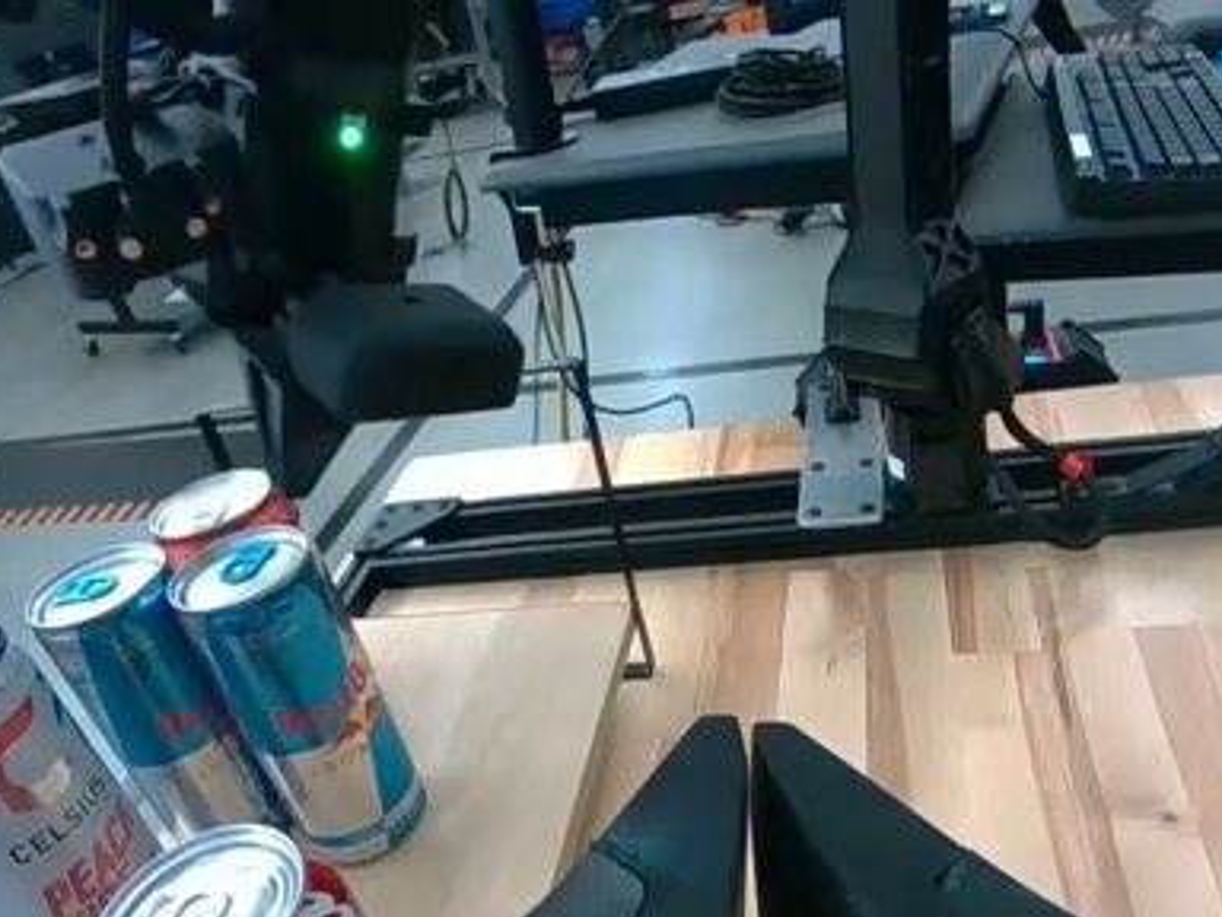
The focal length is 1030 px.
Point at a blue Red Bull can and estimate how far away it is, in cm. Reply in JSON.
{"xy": [249, 590], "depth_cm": 35.6}
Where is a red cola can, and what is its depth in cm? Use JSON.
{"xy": [237, 909], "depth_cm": 25.1}
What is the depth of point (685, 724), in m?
0.520
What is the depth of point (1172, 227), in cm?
77.1
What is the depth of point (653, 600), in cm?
61.4
